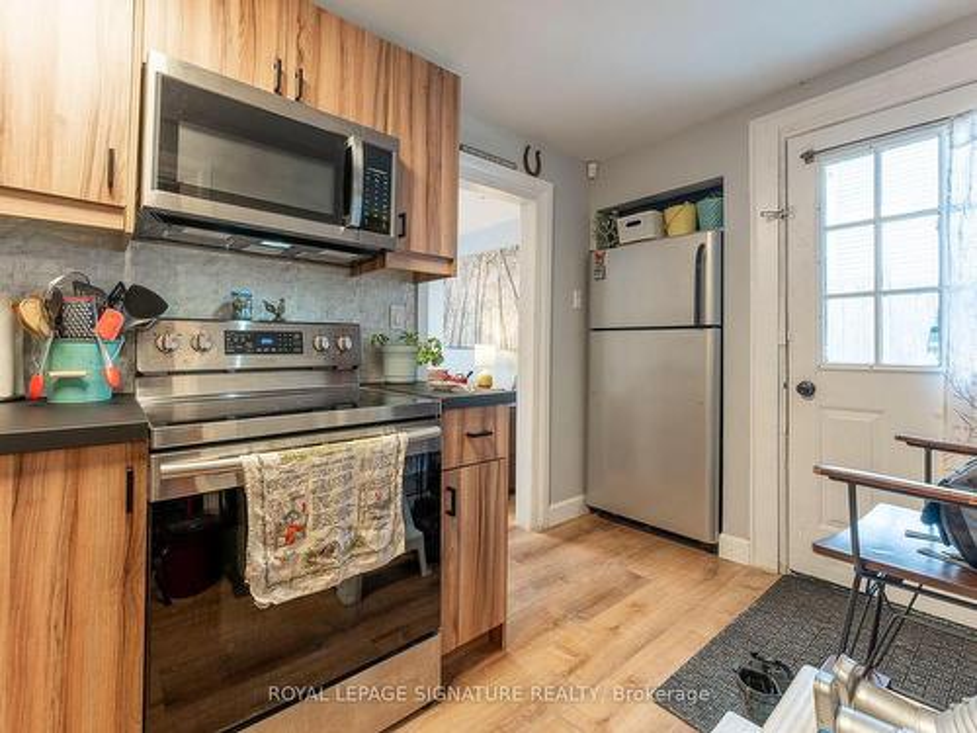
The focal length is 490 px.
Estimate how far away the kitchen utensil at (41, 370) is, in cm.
128.5
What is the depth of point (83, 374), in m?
1.279
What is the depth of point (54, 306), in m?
1.266
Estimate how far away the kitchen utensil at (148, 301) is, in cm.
141.7
